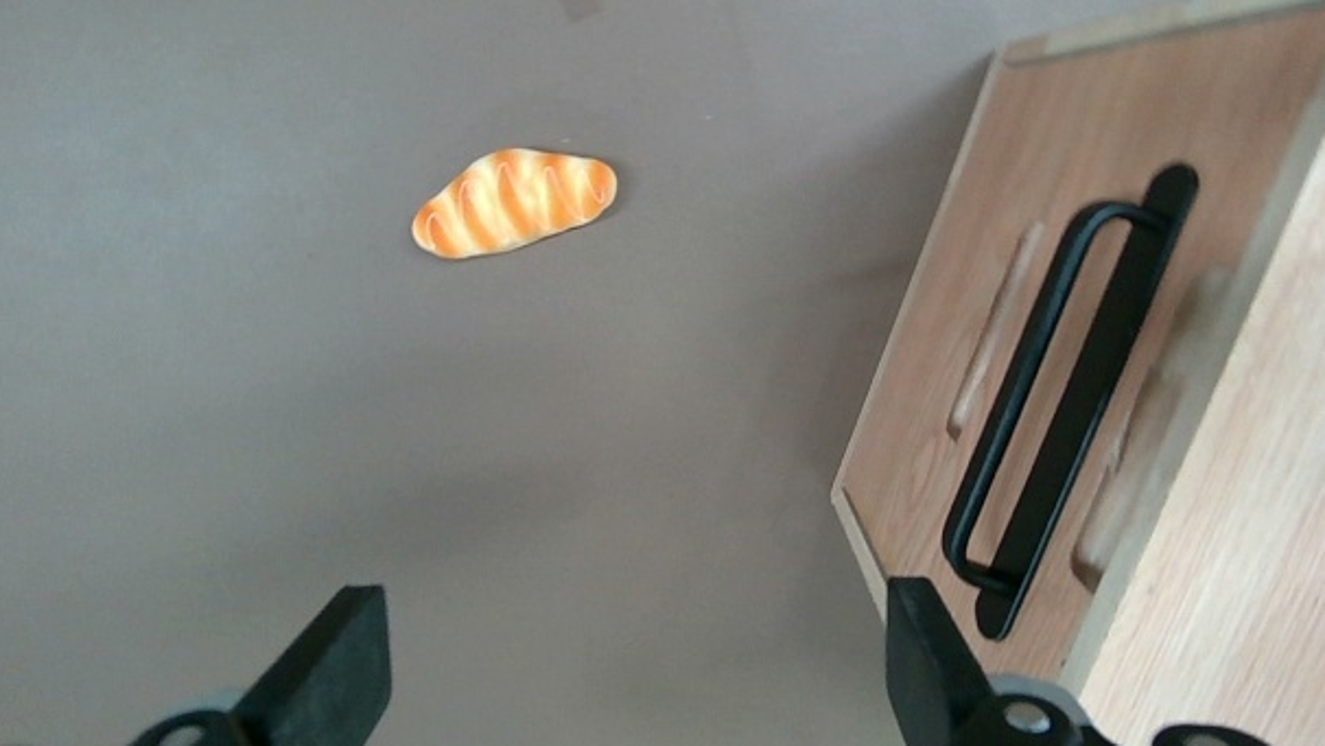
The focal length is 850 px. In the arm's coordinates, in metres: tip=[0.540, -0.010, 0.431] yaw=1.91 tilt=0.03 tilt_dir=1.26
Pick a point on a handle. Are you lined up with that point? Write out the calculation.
Handle: at (1157, 222)
Spot straight below the gripper: (656, 245)
Error right in the image ≈ 0.192 m
Error up in the image ≈ 0.043 m
Image right, in the arm's axes = (cos(yaw), sin(yaw)) = (cos(1.91), sin(1.91)) = (-0.333, 0.943)
Image up, in the arm's axes = (-sin(yaw), cos(yaw)) = (-0.943, -0.333)
Move = error right · image right + error up · image up = 0.192 · (-0.333, 0.943) + 0.043 · (-0.943, -0.333) = (-0.104, 0.167) m
Goal = tip + move = (0.540, -0.010) + (-0.104, 0.167) = (0.436, 0.157) m
Length of the move = √((-0.104)² + 0.167²) = 0.197 m
Lined up (within 0.02 m)? 0.197 ≥ 0.02, so no
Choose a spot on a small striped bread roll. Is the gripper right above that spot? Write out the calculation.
Small striped bread roll: at (521, 195)
Spot straight below the gripper: (656, 245)
Error right in the image ≈ -0.084 m
Error up in the image ≈ 0.037 m
Image right, in the arm's axes = (cos(yaw), sin(yaw)) = (cos(1.91), sin(1.91)) = (-0.333, 0.943)
Image up, in the arm's axes = (-sin(yaw), cos(yaw)) = (-0.943, -0.333)
Move = error right · image right + error up · image up = -0.084 · (-0.333, 0.943) + 0.037 · (-0.943, -0.333) = (-0.007, -0.092) m
Goal = tip + move = (0.540, -0.010) + (-0.007, -0.092) = (0.533, -0.102) m
Length of the move = √((-0.007)² + (-0.092)²) = 0.092 m
Lined up (within 0.02 m)? 0.092 ≥ 0.02, so no
